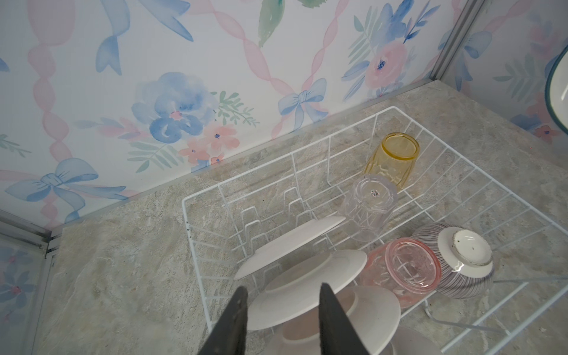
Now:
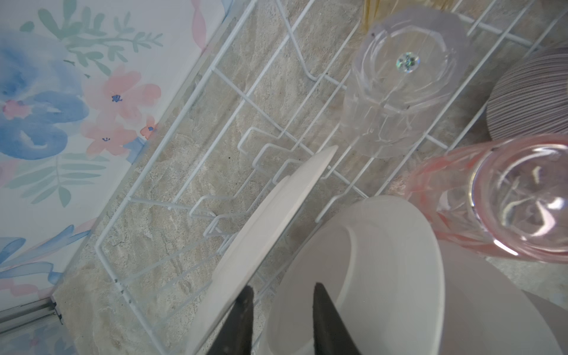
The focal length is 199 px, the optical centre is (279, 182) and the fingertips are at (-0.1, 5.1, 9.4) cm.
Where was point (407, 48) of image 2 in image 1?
[376, 188]
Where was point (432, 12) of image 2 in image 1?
[389, 182]
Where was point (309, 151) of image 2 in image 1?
[316, 218]
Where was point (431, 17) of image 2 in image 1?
[388, 183]
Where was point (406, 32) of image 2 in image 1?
[377, 183]
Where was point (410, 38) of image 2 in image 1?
[378, 185]
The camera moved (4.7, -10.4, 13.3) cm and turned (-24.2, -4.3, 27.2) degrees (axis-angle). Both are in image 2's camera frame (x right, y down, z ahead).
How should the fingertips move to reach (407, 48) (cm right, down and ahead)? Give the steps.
Match in image 1: (376, 188)
Lens distortion: small
Without the rotation = (376, 188) rotated by (24.2, 4.3, -27.2) degrees = (378, 41)
Shift in x = 378 - 407 = -29 px
Pixels from centre = 378 - 279 = 99 px
Depth = (focal length * move right - pixels from centre * move ahead) / shift = (199 * 4.7 - 99 * 13.3) / (-29) = (935.3 - 1316.7) / (-29) = -381.4 / (-29) = 13.2 cm
Right of the camera: about 8.5 cm
Down from the camera: about -8.3 cm
Offset = (right, down, depth) - fingertips = (8.5, -8.3, 13.2) - (-0.1, 5.1, 9.4) = (8.6, -13.4, 3.8) cm
Would the fingertips close on that exact spot? no
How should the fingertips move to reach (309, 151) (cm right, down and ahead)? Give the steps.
Match in image 1: (316, 218)
Lens distortion: small, but non-square pixels can throw off triangulation
Estimated depth: about 25.1 cm
Right of the camera: about 3.8 cm
Down from the camera: about -3.6 cm
Offset = (right, down, depth) - fingertips = (3.8, -3.6, 25.1) - (-0.1, 5.1, 9.4) = (3.9, -8.7, 15.7) cm
Would the fingertips close on that exact spot? no
